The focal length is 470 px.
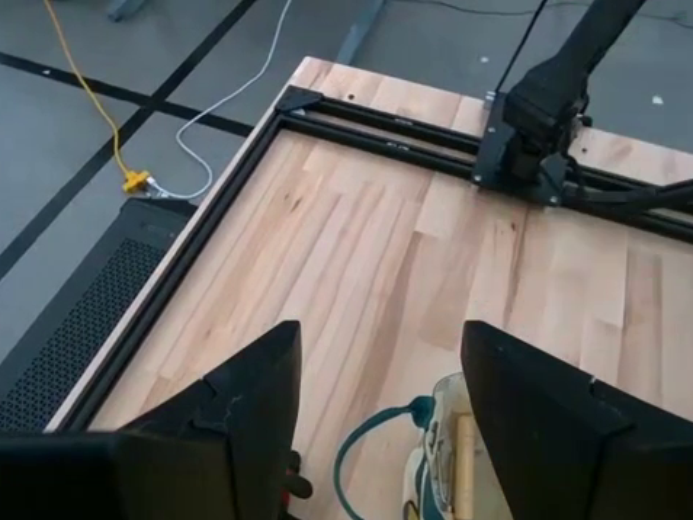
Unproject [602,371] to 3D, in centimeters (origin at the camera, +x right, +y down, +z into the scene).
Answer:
(29.4, 12.8, 53.9)

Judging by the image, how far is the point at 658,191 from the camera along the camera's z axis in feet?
1.988

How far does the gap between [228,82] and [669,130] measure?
1963 mm

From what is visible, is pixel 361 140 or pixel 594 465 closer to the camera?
pixel 594 465

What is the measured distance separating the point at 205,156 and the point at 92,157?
1.473 ft

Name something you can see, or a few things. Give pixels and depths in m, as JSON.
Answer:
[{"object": "bag", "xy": [417, 478], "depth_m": 0.369}]

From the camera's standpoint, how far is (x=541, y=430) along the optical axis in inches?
2.82

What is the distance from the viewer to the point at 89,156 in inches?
73.37

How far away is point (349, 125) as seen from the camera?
74.0 centimetres

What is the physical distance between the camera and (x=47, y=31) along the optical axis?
7.574 ft

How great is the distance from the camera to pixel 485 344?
0.090 m

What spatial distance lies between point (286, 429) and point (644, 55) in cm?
290.7

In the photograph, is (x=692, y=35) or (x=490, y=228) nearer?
(x=490, y=228)

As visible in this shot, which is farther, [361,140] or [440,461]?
[361,140]

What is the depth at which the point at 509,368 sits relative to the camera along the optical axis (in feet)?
0.264

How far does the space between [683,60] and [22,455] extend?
304.1 cm

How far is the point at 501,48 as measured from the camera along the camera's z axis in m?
2.337

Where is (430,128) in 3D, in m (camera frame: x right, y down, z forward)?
(0.129, -0.202, 0.726)
